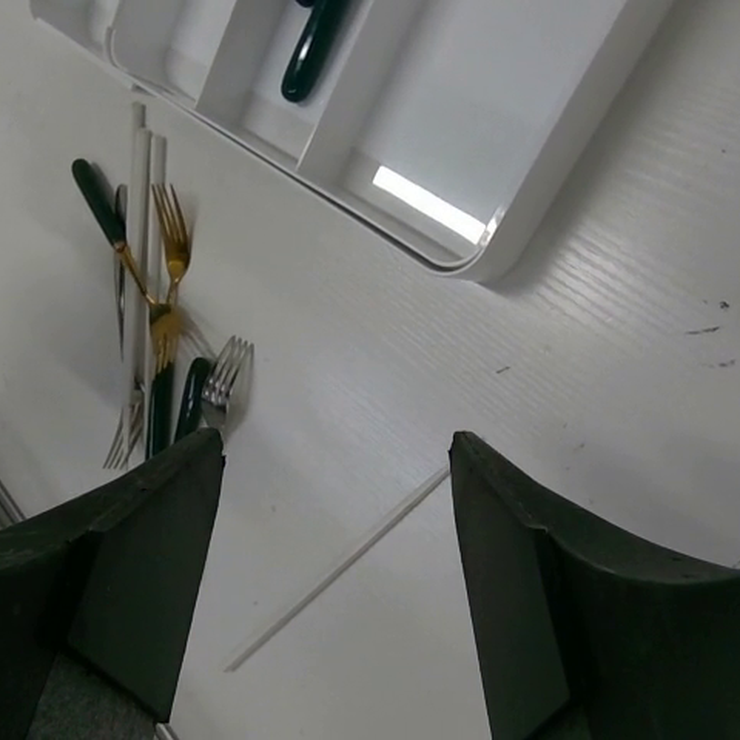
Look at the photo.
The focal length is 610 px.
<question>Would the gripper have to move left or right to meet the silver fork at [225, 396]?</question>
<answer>Left.</answer>
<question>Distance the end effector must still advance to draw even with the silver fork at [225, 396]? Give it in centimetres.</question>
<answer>13.9 cm.</answer>
